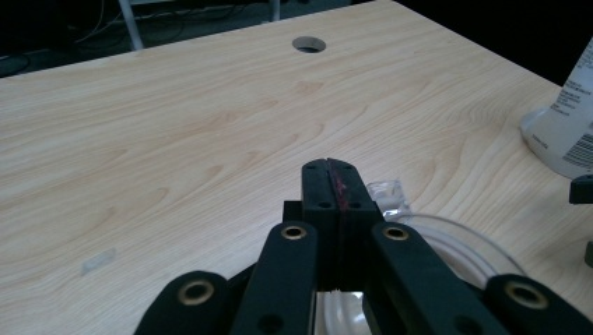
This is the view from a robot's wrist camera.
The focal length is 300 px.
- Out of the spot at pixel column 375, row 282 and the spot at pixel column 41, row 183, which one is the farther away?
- the spot at pixel column 41, row 183
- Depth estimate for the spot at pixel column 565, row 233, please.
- 257 mm
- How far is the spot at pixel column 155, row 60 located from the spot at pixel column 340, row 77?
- 233 mm
